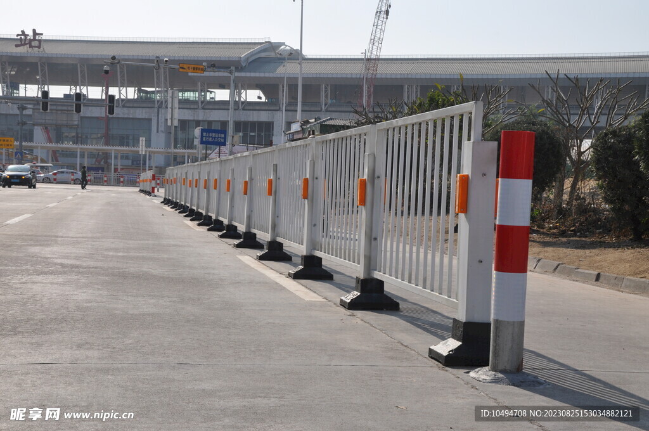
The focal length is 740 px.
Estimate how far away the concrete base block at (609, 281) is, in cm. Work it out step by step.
Edges: (598, 279), (622, 283)
Physical size ≈ 35.9 cm
Apparent size = √((622 - 598)² + (283 - 279)²) = 24 px
Distance = focal length · physical size / apparent size = 740 · 35.9 / 24 = 1106.9 cm
